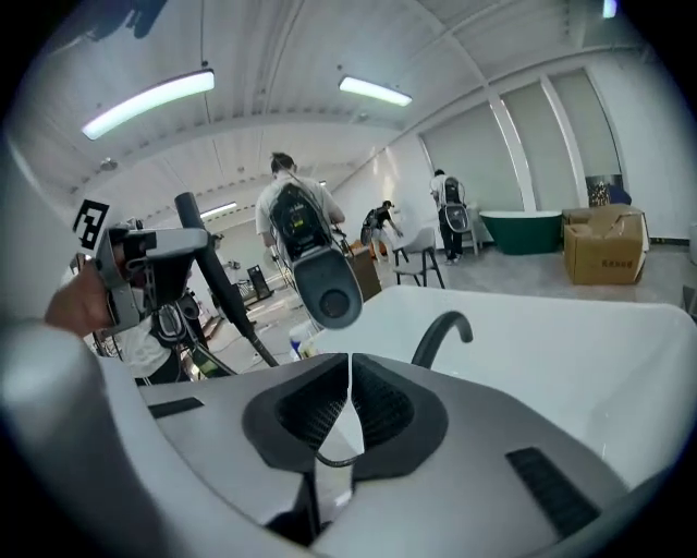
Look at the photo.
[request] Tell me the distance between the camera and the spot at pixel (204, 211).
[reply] approx. 281 cm
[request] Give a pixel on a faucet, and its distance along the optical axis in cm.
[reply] (440, 332), 19 cm
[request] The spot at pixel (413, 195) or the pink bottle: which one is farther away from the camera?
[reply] not in frame
